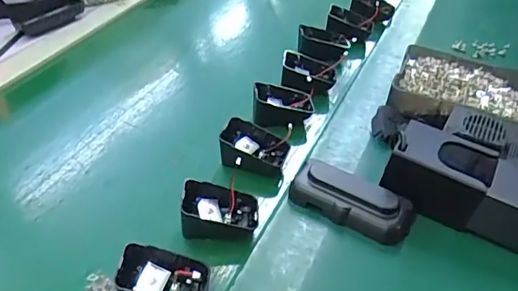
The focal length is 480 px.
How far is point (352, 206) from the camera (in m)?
0.419
